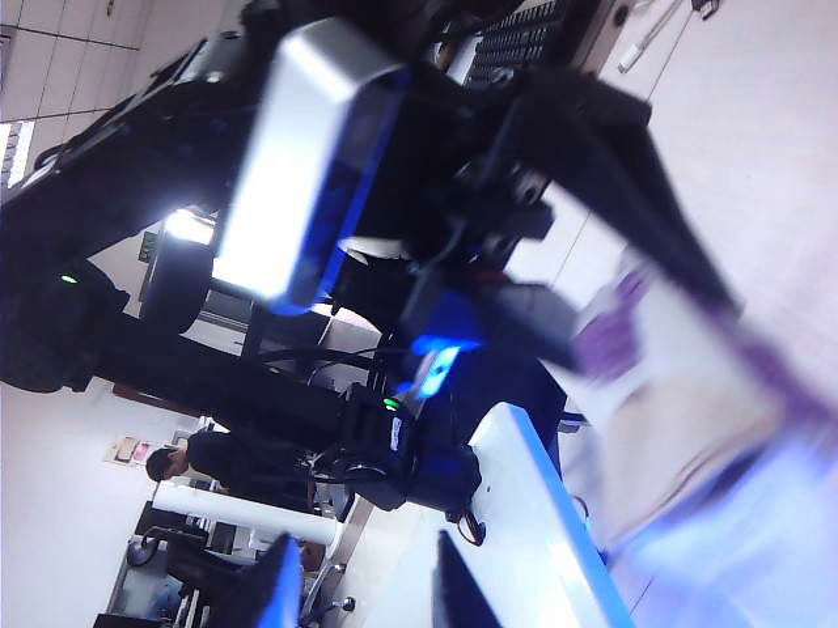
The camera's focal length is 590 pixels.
whats the distance gripper tips -> the packet at (661, 380)
Give it in cm. Answer: The packet at (661, 380) is 8 cm away.
